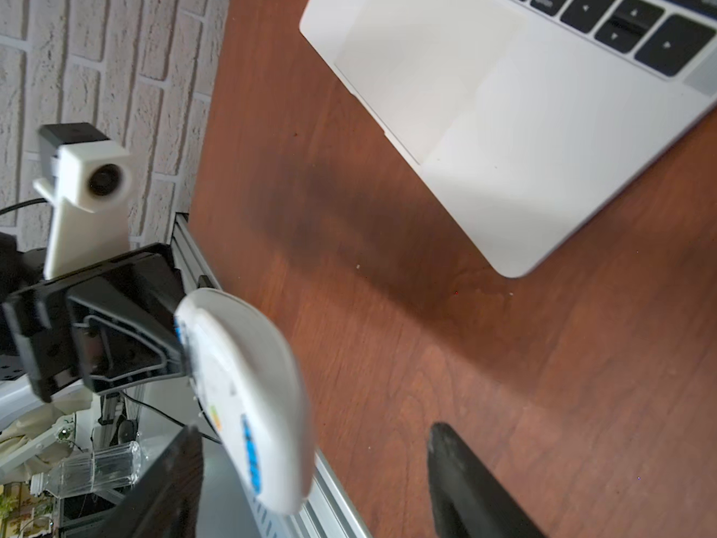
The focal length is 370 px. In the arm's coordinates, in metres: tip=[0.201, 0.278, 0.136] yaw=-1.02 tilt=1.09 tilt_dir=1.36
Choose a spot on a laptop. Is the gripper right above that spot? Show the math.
Laptop: at (533, 49)
Spot straight below the gripper: (545, 393)
Error right in the picture ≈ 0.016 m (measured in the arm's xy plane; from this camera angle, the point appears left of the landing spot)
Error up in the picture ≈ 0.150 m
Picture right, in the arm's axes = (cos(yaw), sin(yaw)) = (cos(-1.02), sin(-1.02)) = (0.523, -0.852)
Picture up, in the arm's axes = (-sin(yaw), cos(yaw)) = (0.852, 0.523)
Move = error right × picture right + error up × picture up = 0.016 × (0.523, -0.852) + 0.150 × (0.852, 0.523) = (0.136, 0.065) m
Target = tip + move = (0.201, 0.278) + (0.136, 0.065) = (0.337, 0.343) m
Distance to move = √(0.136² + 0.065²) = 0.151 m
Lined up (within 0.02 m)? 0.151 ≥ 0.02, so no
